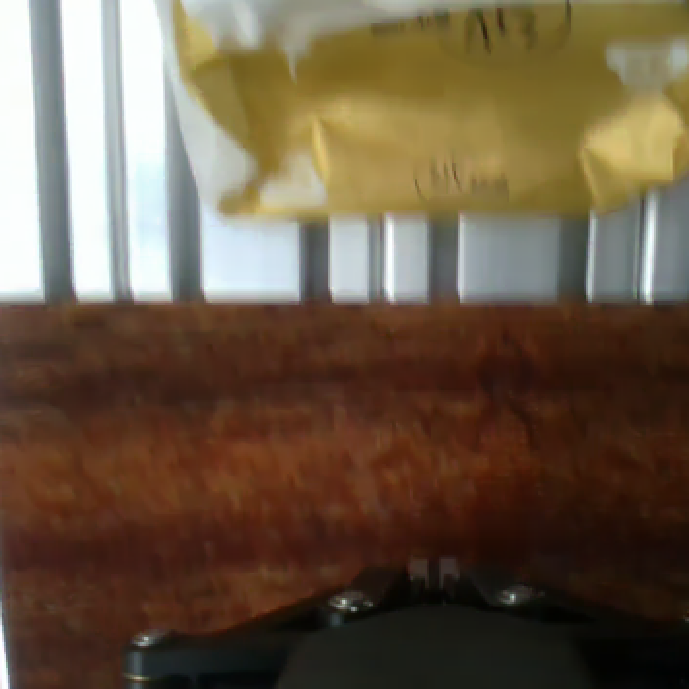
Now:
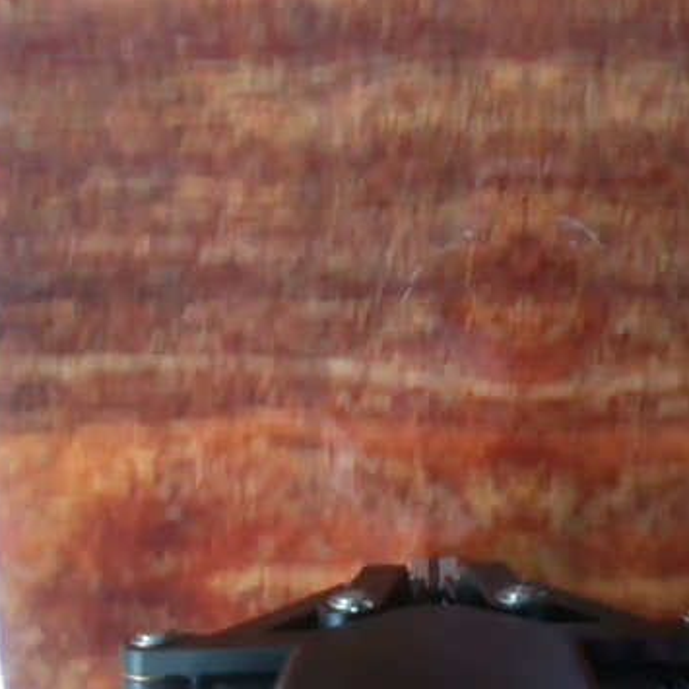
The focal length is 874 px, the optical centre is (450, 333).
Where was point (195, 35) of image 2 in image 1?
[224, 536]
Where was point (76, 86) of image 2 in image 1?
[122, 574]
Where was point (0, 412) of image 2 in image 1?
out of view
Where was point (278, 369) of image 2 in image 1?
out of view
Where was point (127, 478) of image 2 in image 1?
out of view
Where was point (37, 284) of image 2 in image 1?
out of view
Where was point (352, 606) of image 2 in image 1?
on the gripper
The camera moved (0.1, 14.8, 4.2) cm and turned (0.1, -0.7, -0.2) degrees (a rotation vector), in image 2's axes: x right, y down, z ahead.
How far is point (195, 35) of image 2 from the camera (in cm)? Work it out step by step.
In image 1: (224, 536)
Lens distortion: small
With the camera's turn undone = (224, 536) rotated by (-0.1, 0.7, 0.2) degrees = (235, 536)
Disparity in y = 536 − 35 = 501 px
Pixels from centre = 536 − 333 = 203 px
Depth = (focal length × move down − pixels from centre × move ahead) / disparity = (874 × 14.8 − 203 × 4.2) / 501 = (12935.2 − 852.6) / 501 = 12082.6 / 501 = 24.1 cm
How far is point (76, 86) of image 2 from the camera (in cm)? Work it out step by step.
In image 1: (122, 574)
Lens distortion: small
With the camera's turn undone = (122, 574) rotated by (-0.1, 0.7, 0.2) degrees = (133, 573)
Disparity in y = 573 − 86 = 487 px
Pixels from centre = 573 − 333 = 240 px
Depth = (focal length × move down − pixels from centre × move ahead) / disparity = (874 × 14.8 − 240 × 4.2) / 487 = (12935.2 − 1008) / 487 = 11927.2 / 487 = 24.5 cm
